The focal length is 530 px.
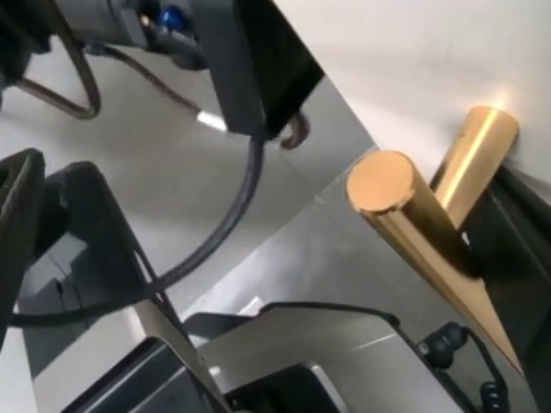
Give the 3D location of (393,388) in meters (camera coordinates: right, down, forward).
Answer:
(0.114, 0.180, 0.547)

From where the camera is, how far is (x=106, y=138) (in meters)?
0.72

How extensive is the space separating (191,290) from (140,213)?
0.974ft

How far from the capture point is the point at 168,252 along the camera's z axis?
38.10 inches

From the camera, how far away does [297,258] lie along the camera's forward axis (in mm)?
1029

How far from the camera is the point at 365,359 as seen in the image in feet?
1.86

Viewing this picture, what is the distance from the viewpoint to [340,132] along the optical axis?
900 mm

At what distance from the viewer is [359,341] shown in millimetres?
578

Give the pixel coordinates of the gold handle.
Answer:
[442,191]

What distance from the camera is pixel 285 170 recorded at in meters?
0.93

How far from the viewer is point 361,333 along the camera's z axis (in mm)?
581

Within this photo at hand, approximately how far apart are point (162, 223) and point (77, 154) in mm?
222

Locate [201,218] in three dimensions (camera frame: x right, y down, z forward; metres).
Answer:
(-0.135, 0.021, 0.931)
